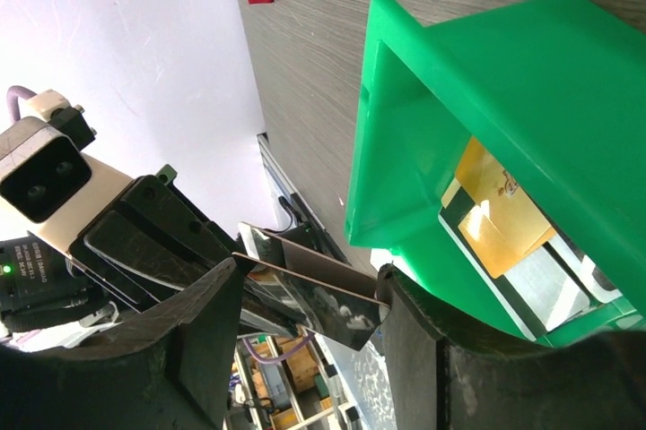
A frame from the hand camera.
Along where the gripper points, the separation between its tips and the green plastic tray at (533, 75) is 0.011 m.
The side-to-side move that centers the gripper on the green plastic tray at (533, 75) is 0.059 m right.
